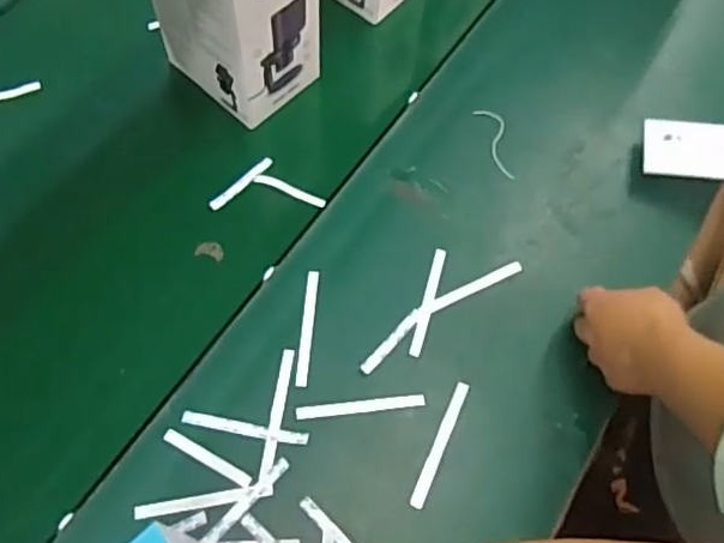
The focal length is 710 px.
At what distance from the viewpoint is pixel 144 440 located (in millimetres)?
657

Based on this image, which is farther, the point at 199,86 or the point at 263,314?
the point at 199,86

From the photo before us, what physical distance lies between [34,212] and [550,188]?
549 mm

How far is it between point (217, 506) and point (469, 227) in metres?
0.364

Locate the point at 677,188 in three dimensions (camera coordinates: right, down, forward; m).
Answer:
(0.344, -0.093, 0.769)

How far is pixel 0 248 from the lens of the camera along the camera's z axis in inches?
28.27

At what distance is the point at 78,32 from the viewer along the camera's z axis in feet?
2.841

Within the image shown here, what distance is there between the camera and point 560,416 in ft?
2.264

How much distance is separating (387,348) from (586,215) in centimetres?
26.9

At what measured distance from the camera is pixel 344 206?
2.466ft

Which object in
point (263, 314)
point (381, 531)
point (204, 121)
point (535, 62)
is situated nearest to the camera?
point (381, 531)

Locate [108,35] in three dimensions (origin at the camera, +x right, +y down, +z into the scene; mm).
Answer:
(-326, -304, 868)

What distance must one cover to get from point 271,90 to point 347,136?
195 mm

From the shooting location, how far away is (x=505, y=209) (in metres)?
0.766

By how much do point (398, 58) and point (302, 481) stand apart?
1.977 feet

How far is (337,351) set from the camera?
2.274 ft

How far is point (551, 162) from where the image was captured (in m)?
0.795

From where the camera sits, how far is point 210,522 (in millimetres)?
634

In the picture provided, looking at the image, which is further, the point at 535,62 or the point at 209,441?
the point at 535,62

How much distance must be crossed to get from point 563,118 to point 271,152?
34.9cm

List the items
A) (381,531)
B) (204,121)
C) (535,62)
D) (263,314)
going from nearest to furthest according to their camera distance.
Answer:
(381,531), (263,314), (204,121), (535,62)

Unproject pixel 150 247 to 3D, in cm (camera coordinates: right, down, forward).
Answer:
(-21.7, -2.7, 72.3)
